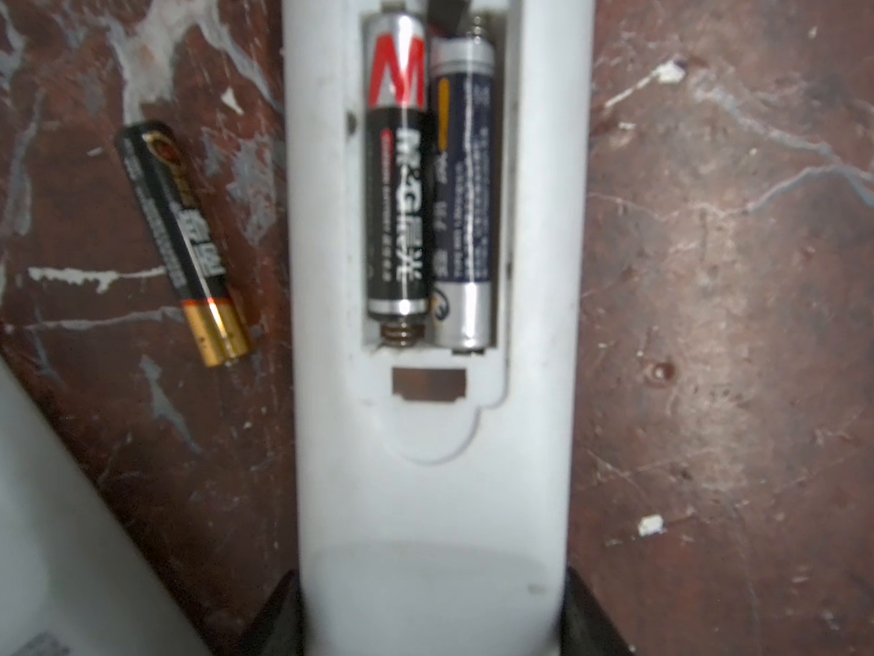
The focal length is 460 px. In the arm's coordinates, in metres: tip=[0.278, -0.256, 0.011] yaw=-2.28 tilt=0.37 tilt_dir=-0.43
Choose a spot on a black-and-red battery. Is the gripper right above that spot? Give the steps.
Black-and-red battery: pixel (396, 166)
Where the gripper would land: (430, 599)
Offset right in the picture ~ -0.003 m
Offset up in the picture ~ 0.076 m
Picture right, in the arm's axes = (cos(yaw), sin(yaw)) = (cos(-2.28), sin(-2.28)) = (-0.651, -0.759)
Picture up, in the arm's axes = (-sin(yaw), cos(yaw)) = (0.759, -0.651)
Move = offset right * picture right + offset up * picture up = -0.003 * (-0.651, -0.759) + 0.076 * (0.759, -0.651) = (0.060, -0.047) m
Goal = tip + move = (0.278, -0.256) + (0.060, -0.047) = (0.338, -0.303) m
Length of the move = sqrt(0.060**2 + (-0.047)**2) = 0.076 m
Lined up (within 0.02 m)? 0.076 >= 0.02, so no
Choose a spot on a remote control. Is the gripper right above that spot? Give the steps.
Remote control: pixel (434, 492)
Where the gripper would land: (430, 599)
Offset right in the picture ~ 0.002 m
Offset up in the picture ~ 0.029 m
Picture right, in the arm's axes = (cos(yaw), sin(yaw)) = (cos(-2.28), sin(-2.28)) = (-0.651, -0.759)
Picture up, in the arm's axes = (-sin(yaw), cos(yaw)) = (0.759, -0.651)
Move = offset right * picture right + offset up * picture up = 0.002 * (-0.651, -0.759) + 0.029 * (0.759, -0.651) = (0.021, -0.020) m
Goal = tip + move = (0.278, -0.256) + (0.021, -0.020) = (0.299, -0.276) m
Length of the move = sqrt(0.021**2 + (-0.020)**2) = 0.029 m
Lined up (within 0.02 m)? 0.029 >= 0.02, so no
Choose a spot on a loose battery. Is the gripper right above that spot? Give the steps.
Loose battery: pixel (186, 244)
Where the gripper would land: (430, 599)
Offset right in the picture ~ -0.044 m
Offset up in the picture ~ 0.066 m
Picture right, in the arm's axes = (cos(yaw), sin(yaw)) = (cos(-2.28), sin(-2.28)) = (-0.651, -0.759)
Picture up, in the arm's axes = (-sin(yaw), cos(yaw)) = (0.759, -0.651)
Move = offset right * picture right + offset up * picture up = -0.044 * (-0.651, -0.759) + 0.066 * (0.759, -0.651) = (0.079, -0.010) m
Goal = tip + move = (0.278, -0.256) + (0.079, -0.010) = (0.357, -0.266) m
Length of the move = sqrt(0.079**2 + (-0.010)**2) = 0.080 m
Lined up (within 0.02 m)? 0.080 >= 0.02, so no
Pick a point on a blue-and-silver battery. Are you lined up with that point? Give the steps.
Blue-and-silver battery: pixel (464, 195)
Where the gripper would land: (430, 599)
Offset right in the picture ~ 0.006 m
Offset up in the picture ~ 0.073 m
Picture right, in the arm's axes = (cos(yaw), sin(yaw)) = (cos(-2.28), sin(-2.28)) = (-0.651, -0.759)
Picture up, in the arm's axes = (-sin(yaw), cos(yaw)) = (0.759, -0.651)
Move = offset right * picture right + offset up * picture up = 0.006 * (-0.651, -0.759) + 0.073 * (0.759, -0.651) = (0.052, -0.052) m
Goal = tip + move = (0.278, -0.256) + (0.052, -0.052) = (0.330, -0.308) m
Length of the move = sqrt(0.052**2 + (-0.052)**2) = 0.074 m
Lined up (within 0.02 m)? 0.074 >= 0.02, so no
